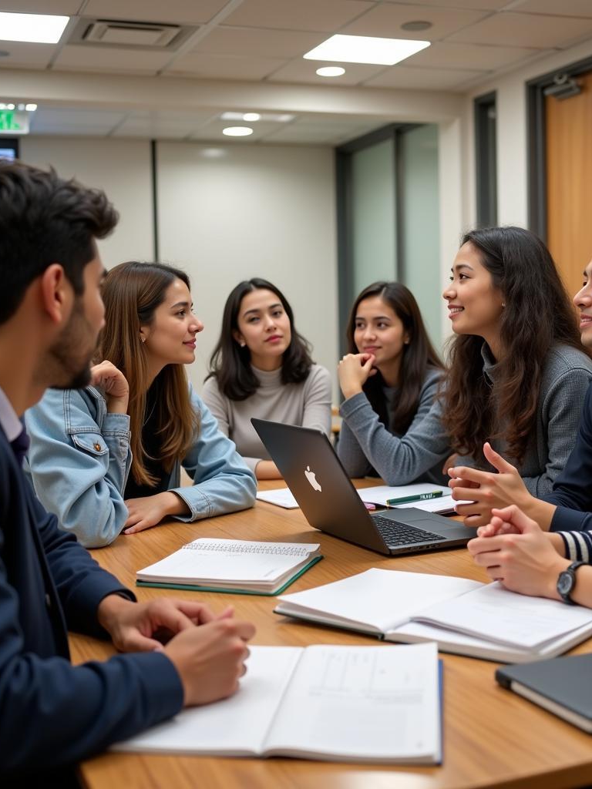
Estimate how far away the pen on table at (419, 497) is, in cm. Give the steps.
Edges: (386, 503), (443, 493)
Physical span ≈ 14.9 cm
Span in pixels = √((443 - 386)² + (503 - 493)²) = 58 px
Focal length ≈ 930 px
Distance from the camera = focal length · physical span / span in pixels = 930 · 14.9 / 58 = 238.9 cm
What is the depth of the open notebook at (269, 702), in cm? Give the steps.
Edges: (114, 747), (443, 747)
Physical span ≈ 37.1 cm
Span in pixels = 443 - 114 = 329 px
Distance from the camera = focal length · physical span / span in pixels = 930 · 37.1 / 329 = 104.9 cm
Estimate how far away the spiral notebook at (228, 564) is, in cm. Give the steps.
Edges: (140, 569), (298, 578)
Physical span ≈ 28.5 cm
Span in pixels = √((298 - 140)² + (578 - 569)²) = 158 px
Distance from the camera = focal length · physical span / span in pixels = 930 · 28.5 / 158 = 167.8 cm
